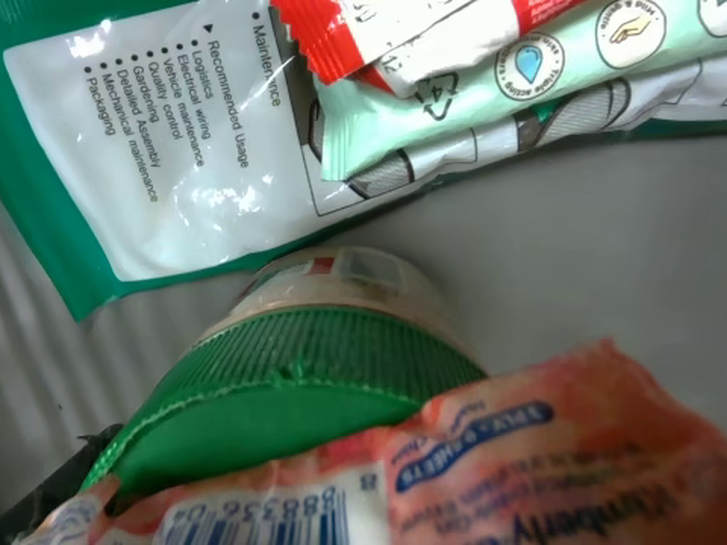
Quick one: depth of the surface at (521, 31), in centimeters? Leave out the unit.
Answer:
8.4
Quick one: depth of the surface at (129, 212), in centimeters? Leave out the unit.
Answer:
12.1
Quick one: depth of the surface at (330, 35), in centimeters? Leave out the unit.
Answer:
8.5
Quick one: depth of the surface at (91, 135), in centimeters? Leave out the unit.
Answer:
11.3
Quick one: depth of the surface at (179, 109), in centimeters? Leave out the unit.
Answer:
11.5
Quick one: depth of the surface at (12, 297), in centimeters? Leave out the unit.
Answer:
13.8
